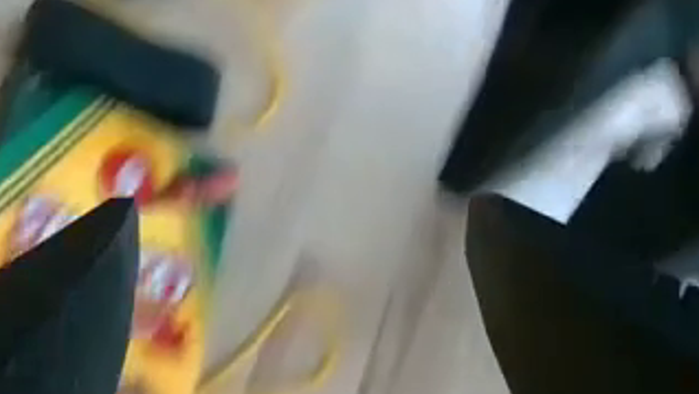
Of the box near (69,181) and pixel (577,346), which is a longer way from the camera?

box near (69,181)

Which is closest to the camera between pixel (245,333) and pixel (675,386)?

pixel (675,386)

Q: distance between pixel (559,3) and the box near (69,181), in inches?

4.9

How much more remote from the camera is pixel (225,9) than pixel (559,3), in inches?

2.3

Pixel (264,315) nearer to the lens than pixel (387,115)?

yes

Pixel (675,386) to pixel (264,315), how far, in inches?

6.4

